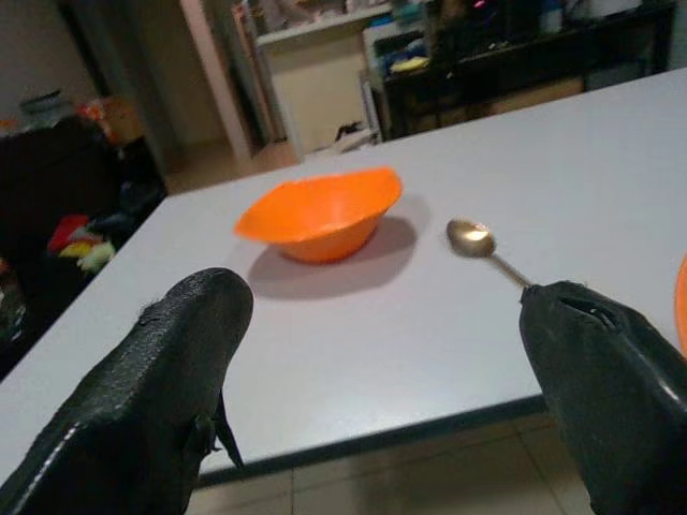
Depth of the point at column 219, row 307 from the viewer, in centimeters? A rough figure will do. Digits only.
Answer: 9
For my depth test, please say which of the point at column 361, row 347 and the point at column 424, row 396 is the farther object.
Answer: point at column 361, row 347
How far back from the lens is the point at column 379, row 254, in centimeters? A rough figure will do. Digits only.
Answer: 44
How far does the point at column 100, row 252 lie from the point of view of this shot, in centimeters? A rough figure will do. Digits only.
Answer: 119
